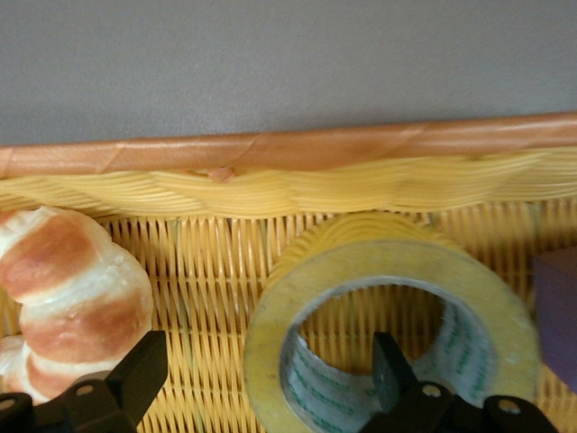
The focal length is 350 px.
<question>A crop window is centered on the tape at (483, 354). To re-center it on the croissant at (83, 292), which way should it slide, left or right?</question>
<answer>left</answer>
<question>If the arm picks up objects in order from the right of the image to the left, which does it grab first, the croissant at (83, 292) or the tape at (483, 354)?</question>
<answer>the tape</answer>
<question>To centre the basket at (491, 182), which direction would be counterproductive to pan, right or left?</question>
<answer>left</answer>
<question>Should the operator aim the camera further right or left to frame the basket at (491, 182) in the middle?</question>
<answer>right</answer>
